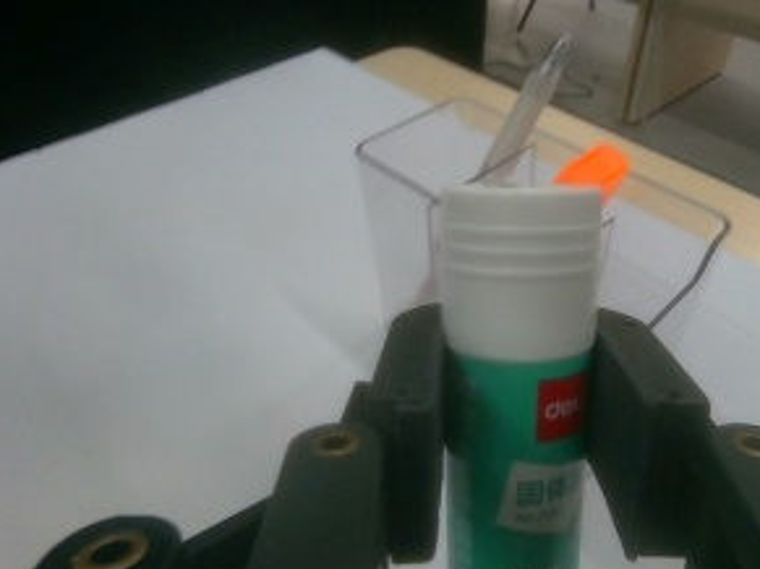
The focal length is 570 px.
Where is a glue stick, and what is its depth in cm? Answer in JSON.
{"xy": [521, 230], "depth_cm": 6.9}
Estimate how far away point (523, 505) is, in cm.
7.9
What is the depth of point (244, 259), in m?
0.323
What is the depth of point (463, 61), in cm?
150.7
